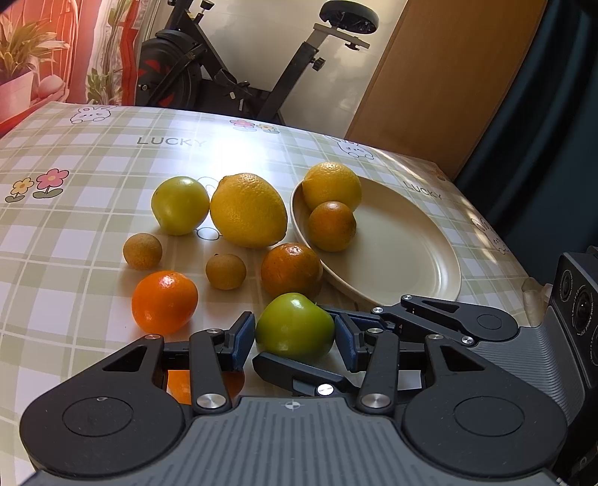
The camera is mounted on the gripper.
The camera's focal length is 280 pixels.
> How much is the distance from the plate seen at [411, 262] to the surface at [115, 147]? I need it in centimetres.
37.1cm
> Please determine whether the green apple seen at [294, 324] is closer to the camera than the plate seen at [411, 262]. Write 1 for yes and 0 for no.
1
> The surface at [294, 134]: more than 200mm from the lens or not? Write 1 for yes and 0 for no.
1
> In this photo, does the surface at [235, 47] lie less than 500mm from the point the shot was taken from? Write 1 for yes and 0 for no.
0
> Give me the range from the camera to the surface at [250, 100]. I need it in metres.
0.968m
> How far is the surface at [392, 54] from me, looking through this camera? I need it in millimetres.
492mm
